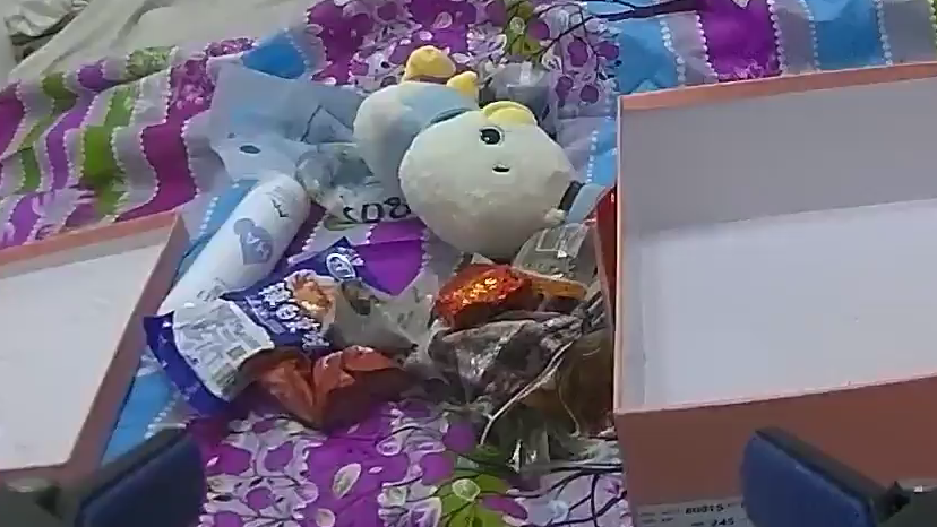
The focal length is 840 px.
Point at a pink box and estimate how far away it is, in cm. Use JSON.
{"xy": [903, 267], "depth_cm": 55.0}
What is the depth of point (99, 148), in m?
0.955
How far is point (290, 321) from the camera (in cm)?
60.1
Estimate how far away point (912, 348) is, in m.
0.483
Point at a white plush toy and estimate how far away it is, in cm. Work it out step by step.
Position in the image: (482, 175)
Edge pixels: (412, 211), (516, 103)
Size in pixels = √((516 - 412)² + (211 - 103)²) = 150 px
Actual size ≈ 11.4 cm
Depth = focal length × actual size / size in pixels = 840 × 11.4 / 150 = 63.8 cm
